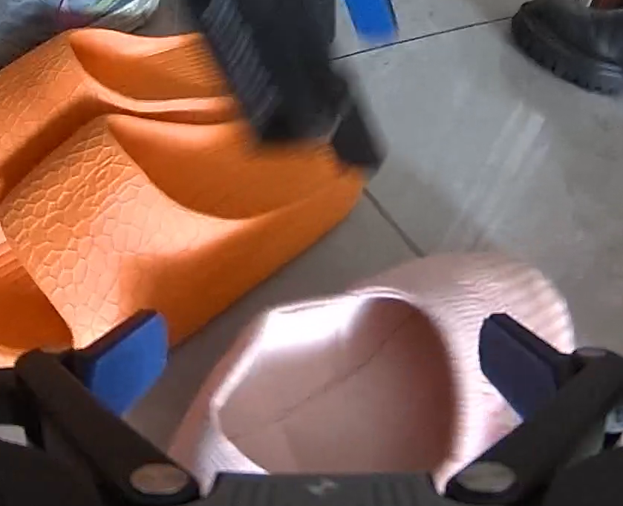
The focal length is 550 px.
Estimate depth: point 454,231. 337 mm.
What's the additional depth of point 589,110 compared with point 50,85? 185 mm.
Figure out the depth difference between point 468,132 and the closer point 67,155 163 mm.
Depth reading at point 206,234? 253 mm.
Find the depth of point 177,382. 259 mm.
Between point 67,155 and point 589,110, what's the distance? 422 mm.
